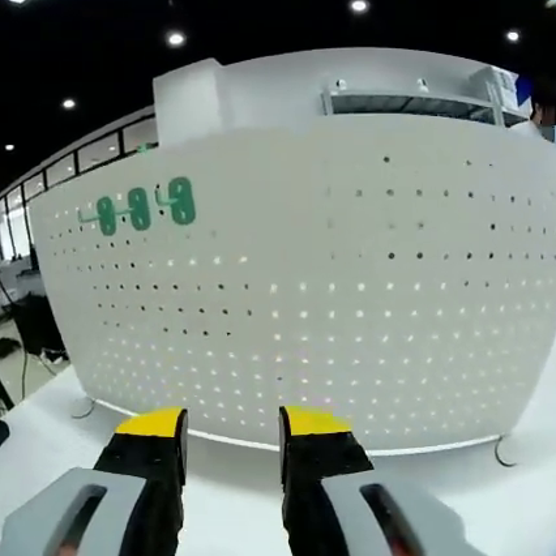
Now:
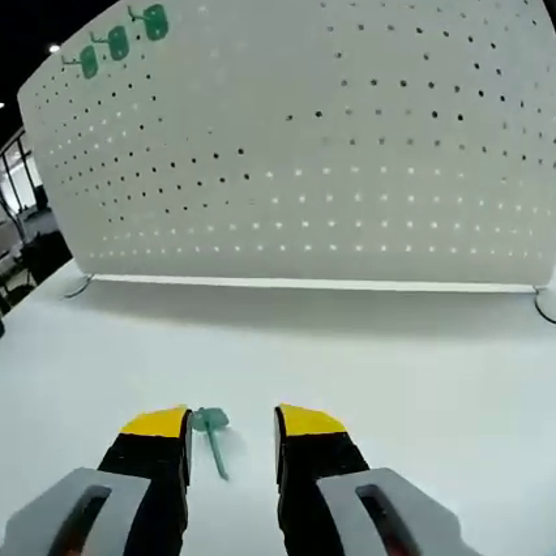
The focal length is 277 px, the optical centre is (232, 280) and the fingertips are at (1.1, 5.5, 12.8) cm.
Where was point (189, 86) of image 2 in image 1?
[207, 269]
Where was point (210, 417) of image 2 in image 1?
out of view
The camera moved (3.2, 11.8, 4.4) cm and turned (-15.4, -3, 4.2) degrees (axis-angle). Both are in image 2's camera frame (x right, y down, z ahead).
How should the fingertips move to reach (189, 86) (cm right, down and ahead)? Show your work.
Same point in image 1: (207, 269)
Lens distortion: too large to triangulate
Depth by eye ≈ 21.1 cm
Right of the camera ≈ -4.0 cm
Down from the camera ≈ -18.2 cm
From the fingertips = (right, down, depth) - fingertips = (-4.0, -18.2, 21.1) - (1.1, 5.5, 12.8) = (-5.1, -23.7, 8.3) cm
Between the fingers? no
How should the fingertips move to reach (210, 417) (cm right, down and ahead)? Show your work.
Same point in image 1: out of view, so can't triangulate
Depth by eye ≈ 15.5 cm
Right of the camera ≈ -1.4 cm
Down from the camera ≈ 8.4 cm
From the fingertips = (right, down, depth) - fingertips = (-1.4, 8.4, 15.5) - (1.1, 5.5, 12.8) = (-2.5, 2.9, 2.7) cm
Between the fingers? no
